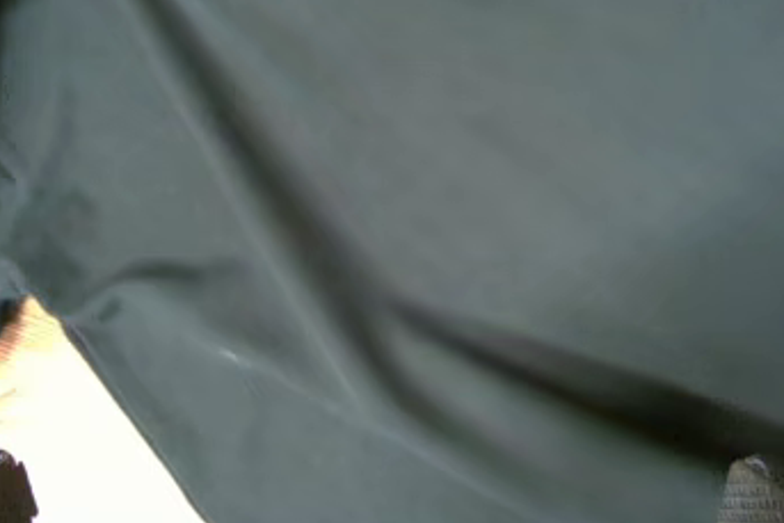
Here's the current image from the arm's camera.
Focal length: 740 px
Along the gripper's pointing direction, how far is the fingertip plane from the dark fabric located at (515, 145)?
17.7 cm forward.
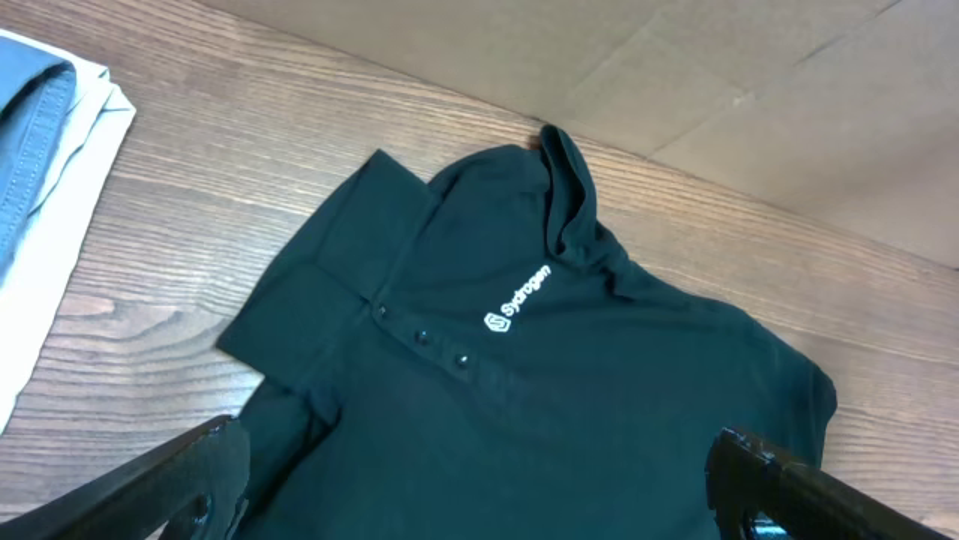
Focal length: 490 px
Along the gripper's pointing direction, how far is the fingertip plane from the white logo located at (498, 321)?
29.3 cm forward.
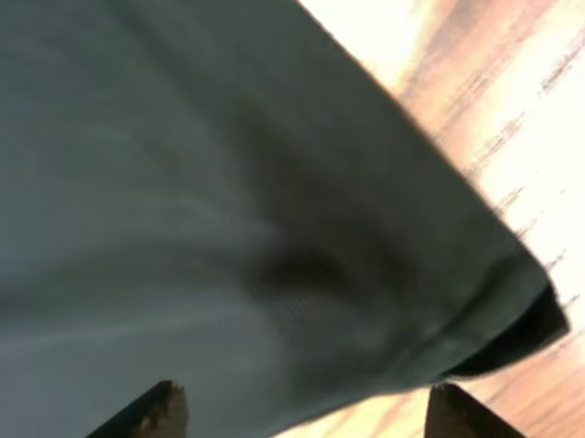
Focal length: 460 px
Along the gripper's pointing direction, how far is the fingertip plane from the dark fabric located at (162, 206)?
4.4 cm forward.
